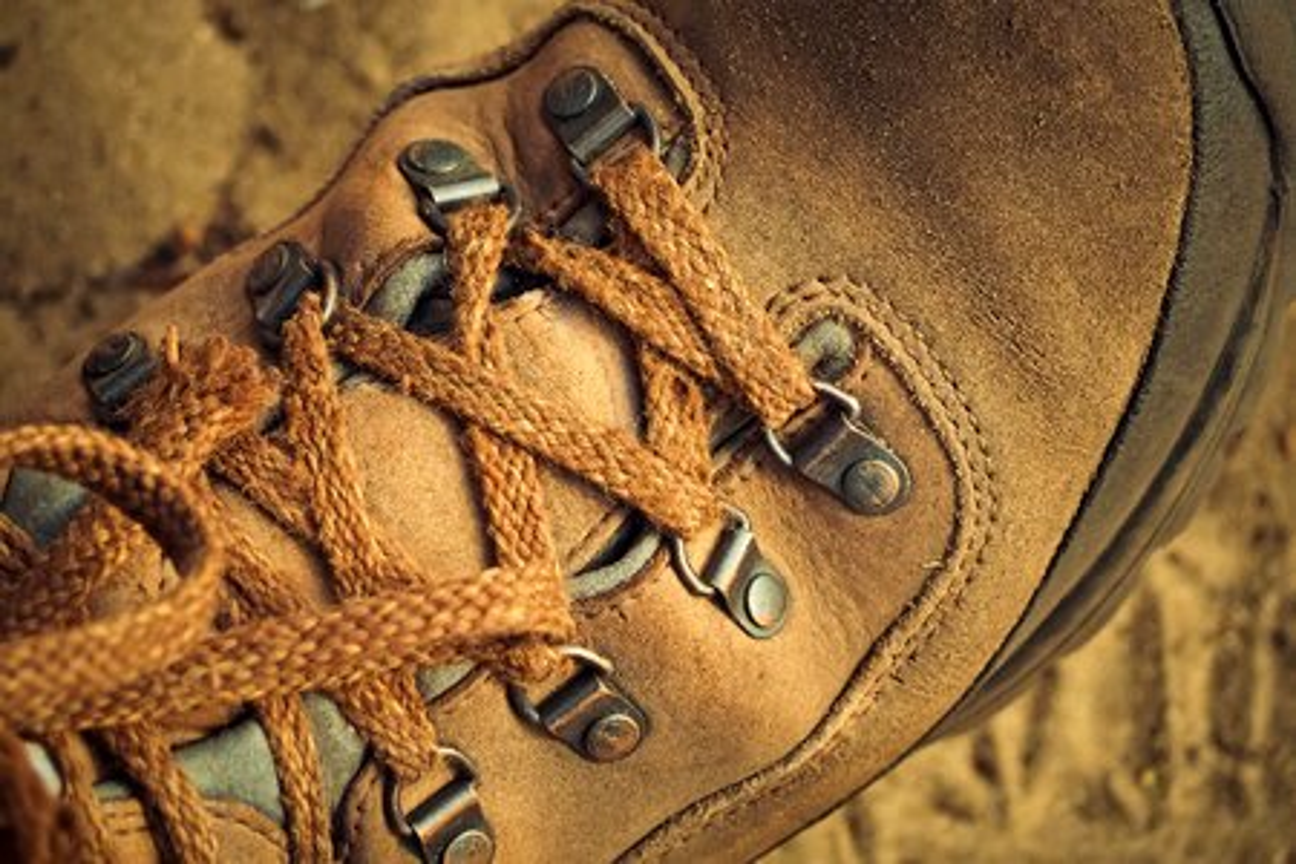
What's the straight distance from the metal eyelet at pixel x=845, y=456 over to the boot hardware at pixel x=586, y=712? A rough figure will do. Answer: 2 inches
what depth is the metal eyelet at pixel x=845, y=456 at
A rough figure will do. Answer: 12 inches
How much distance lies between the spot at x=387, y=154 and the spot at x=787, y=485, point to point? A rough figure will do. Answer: 3 inches
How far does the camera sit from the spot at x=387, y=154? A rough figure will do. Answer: 13 inches
